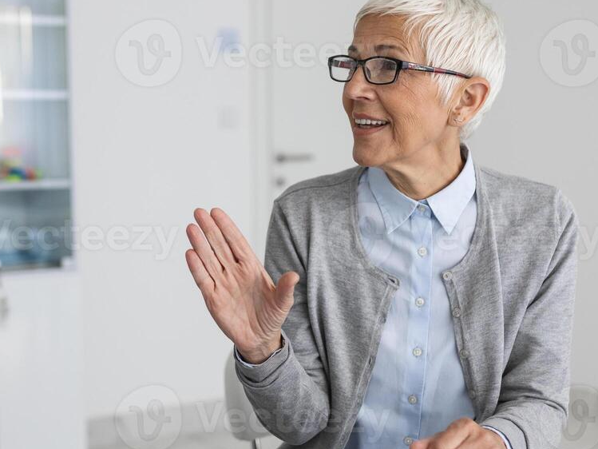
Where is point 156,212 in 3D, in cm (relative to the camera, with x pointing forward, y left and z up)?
(424, 64, 6)

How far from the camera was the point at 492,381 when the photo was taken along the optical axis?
1693 millimetres

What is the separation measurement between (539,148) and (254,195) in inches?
55.4

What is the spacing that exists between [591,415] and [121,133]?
8.27 feet

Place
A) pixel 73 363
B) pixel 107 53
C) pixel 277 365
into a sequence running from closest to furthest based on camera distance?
pixel 277 365 < pixel 73 363 < pixel 107 53

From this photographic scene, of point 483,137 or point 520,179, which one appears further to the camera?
point 483,137

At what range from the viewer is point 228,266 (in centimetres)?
152

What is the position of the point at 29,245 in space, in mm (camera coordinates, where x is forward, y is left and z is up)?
(3558, 1019, -79)

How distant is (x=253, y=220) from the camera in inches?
179

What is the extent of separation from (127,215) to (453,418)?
266 centimetres

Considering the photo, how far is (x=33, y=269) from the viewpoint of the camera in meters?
3.40

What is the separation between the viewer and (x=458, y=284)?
172 centimetres

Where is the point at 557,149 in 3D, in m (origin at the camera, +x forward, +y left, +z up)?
(4.70, -1.22, 0.35)

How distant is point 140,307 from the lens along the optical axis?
4225mm

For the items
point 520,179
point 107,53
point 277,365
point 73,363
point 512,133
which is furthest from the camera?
point 512,133

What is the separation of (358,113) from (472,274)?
0.36 metres

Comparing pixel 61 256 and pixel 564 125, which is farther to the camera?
pixel 564 125

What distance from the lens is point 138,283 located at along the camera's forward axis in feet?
13.8

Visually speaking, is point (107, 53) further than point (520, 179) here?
Yes

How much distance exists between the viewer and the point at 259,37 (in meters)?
4.52

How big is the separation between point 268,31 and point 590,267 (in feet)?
6.06

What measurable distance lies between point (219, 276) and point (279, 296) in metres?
0.12

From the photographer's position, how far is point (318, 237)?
1758mm
